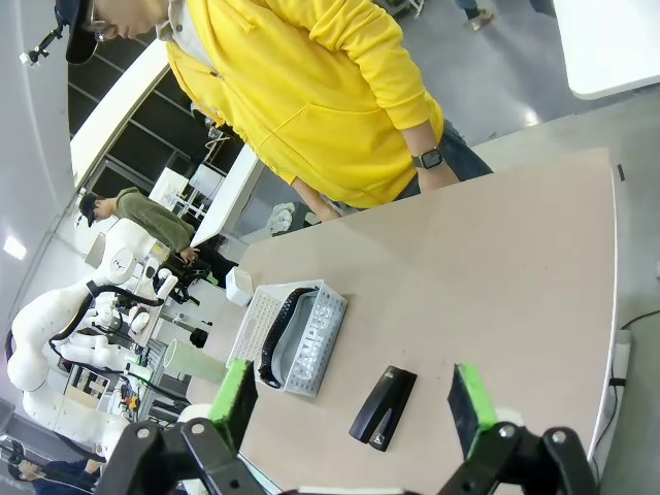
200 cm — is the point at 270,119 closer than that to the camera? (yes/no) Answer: yes
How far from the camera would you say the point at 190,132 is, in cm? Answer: approx. 468.4 cm
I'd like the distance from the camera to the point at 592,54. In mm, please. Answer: approx. 485 mm
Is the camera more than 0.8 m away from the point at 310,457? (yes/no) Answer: no
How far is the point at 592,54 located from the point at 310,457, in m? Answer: approx. 0.874 m
